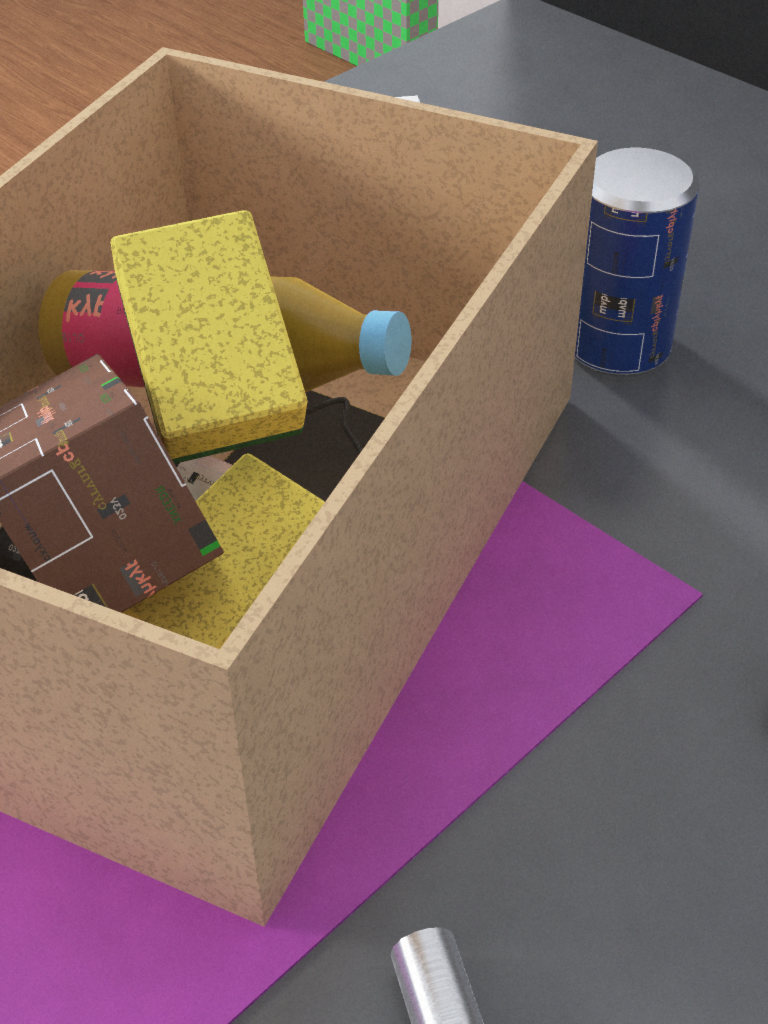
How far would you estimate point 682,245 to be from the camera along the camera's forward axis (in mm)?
780

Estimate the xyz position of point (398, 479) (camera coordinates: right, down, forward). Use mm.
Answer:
(6, -13, 564)

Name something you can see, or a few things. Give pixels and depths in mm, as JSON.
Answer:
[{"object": "box", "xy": [96, 491], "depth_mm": 531}]

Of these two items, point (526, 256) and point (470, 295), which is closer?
point (526, 256)

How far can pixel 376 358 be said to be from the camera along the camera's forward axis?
2.087 ft

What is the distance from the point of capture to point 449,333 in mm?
587

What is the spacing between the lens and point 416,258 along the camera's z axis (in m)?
0.793

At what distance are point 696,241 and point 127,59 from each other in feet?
6.658

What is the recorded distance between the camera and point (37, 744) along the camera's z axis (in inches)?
21.88

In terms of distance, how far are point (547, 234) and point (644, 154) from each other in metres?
0.159

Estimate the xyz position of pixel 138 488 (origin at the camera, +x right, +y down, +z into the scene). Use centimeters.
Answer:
(-9.6, -0.9, 53.6)

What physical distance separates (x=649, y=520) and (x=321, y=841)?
26.5cm

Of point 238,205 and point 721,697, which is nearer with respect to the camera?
point 721,697

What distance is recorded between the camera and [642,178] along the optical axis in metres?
0.769

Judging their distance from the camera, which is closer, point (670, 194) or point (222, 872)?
point (222, 872)

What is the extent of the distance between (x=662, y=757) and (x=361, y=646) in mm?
159

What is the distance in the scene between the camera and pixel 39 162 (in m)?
0.698

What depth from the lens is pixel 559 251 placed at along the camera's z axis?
27.37 inches
